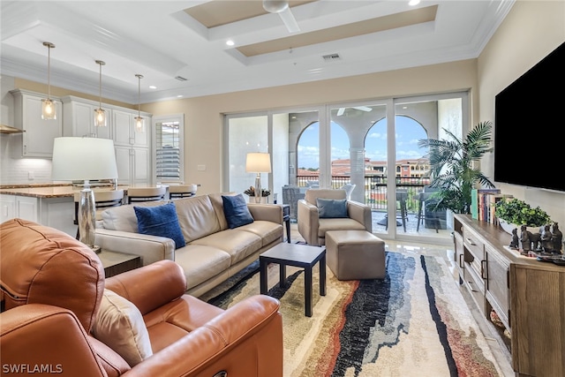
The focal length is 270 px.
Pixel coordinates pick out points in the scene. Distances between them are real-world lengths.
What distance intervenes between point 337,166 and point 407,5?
2565 millimetres

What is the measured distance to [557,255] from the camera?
4.83ft

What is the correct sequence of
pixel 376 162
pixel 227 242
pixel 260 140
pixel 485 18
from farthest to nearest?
pixel 260 140
pixel 376 162
pixel 485 18
pixel 227 242

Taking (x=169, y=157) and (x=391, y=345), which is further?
(x=169, y=157)

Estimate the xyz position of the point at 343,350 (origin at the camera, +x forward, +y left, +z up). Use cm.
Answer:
(174, -39, -103)

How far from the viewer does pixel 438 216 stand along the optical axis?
4.37m

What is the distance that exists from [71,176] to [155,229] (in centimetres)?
80

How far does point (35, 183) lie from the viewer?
4.84m

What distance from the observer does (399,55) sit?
4.20 m

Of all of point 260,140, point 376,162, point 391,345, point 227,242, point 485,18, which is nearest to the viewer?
point 391,345

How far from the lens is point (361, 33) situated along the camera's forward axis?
12.6 feet

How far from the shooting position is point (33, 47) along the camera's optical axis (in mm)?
3738

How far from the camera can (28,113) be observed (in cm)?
450

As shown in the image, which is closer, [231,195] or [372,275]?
[372,275]

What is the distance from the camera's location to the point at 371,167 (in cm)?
470

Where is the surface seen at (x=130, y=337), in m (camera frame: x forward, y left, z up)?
(0.86, 0.48, -0.47)

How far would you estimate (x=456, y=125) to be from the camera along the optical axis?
4234mm

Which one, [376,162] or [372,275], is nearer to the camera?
[372,275]

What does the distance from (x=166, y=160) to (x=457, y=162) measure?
5.67m

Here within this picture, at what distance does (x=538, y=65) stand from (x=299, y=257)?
7.28 feet

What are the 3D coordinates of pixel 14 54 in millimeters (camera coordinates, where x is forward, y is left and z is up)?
(4129, 4048, 2028)

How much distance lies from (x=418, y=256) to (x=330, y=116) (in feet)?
8.93

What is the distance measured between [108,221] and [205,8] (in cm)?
268
